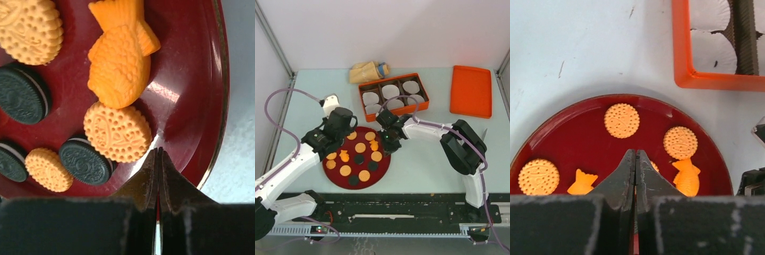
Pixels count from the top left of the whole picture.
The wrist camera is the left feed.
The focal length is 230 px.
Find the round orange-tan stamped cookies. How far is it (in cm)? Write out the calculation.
Location: (117, 132)
Endpoints: (83, 128), (151, 138)
Apparent span = √((151 - 83)² + (138 - 128)²) = 69 px
Physical span ≈ 4.7 cm
Depth = focal length × physical span / apparent span = 230 × 4.7 / 69 = 15.7 cm
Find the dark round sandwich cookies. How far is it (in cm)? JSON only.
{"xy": [20, 94], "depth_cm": 15.6}
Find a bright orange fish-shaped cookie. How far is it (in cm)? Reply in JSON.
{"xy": [120, 64], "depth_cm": 11.3}
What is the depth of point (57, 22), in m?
0.124
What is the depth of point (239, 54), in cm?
11.2
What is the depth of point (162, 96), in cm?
13.4
